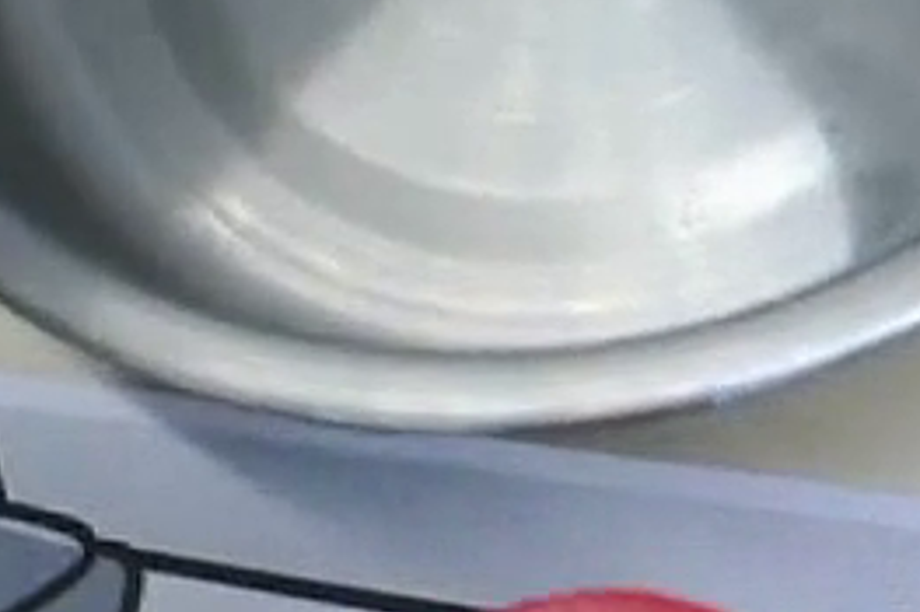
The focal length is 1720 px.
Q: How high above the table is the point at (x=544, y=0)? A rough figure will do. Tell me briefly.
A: Its height is 0 cm.
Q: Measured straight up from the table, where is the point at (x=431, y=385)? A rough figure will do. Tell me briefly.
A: Its height is 4 cm.
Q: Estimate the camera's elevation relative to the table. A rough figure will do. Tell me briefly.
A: The camera is at 20 cm.
